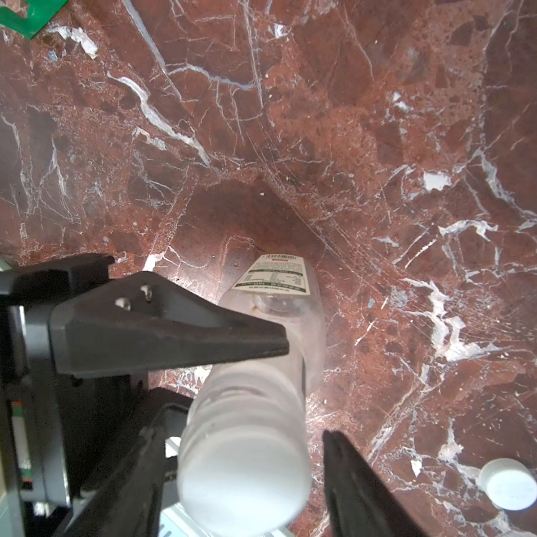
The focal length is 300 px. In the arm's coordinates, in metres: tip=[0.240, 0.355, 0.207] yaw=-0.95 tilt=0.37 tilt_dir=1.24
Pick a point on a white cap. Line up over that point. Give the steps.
White cap: at (506, 479)
Going straight down, the gripper lands at: (243, 443)
Offset right in the image ≈ 0.195 m
Offset up in the image ≈ -0.144 m
Image right, in the arm's axes = (cos(yaw), sin(yaw)) = (cos(-0.95), sin(-0.95)) = (0.582, -0.813)
Image up, in the arm's axes = (-sin(yaw), cos(yaw)) = (0.813, 0.582)
Move = offset right × image right + offset up × image up = 0.195 × (0.582, -0.813) + (-0.144) × (0.813, 0.582) = (-0.004, -0.242) m
New position = tip + move = (0.240, 0.355) + (-0.004, -0.242) = (0.236, 0.113) m
Length of the move = √((-0.004)² + (-0.242)²) = 0.242 m
Lined up already (within 0.02 m)? 0.242 ≥ 0.02, so no
